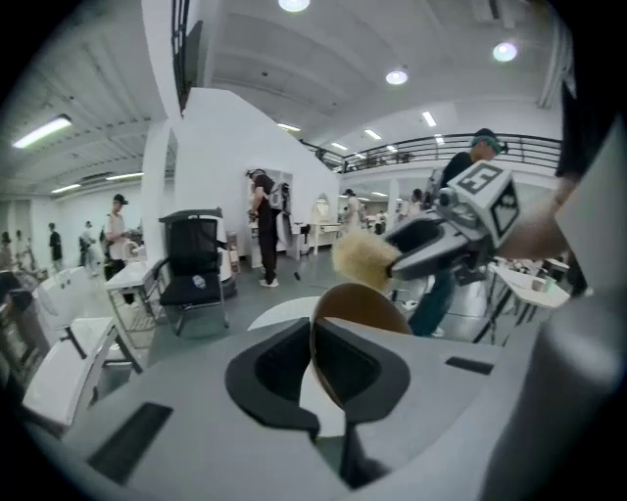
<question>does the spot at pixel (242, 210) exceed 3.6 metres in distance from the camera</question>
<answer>no</answer>
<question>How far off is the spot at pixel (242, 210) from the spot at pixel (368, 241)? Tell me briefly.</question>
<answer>Around 3.08 metres, point to point.</answer>
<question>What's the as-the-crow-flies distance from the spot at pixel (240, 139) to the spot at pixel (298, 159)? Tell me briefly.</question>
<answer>Close to 1.41 metres.</answer>
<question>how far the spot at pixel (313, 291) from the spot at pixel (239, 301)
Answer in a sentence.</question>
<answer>I'd say 0.97 metres.</answer>
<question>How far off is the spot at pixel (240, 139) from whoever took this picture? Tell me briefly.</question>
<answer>2.40 metres or so.</answer>
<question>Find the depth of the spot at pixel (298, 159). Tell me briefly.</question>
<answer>Looks like 3.28 metres.</answer>
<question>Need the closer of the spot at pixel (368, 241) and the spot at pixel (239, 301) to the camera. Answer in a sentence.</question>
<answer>The closer one is the spot at pixel (368, 241).</answer>
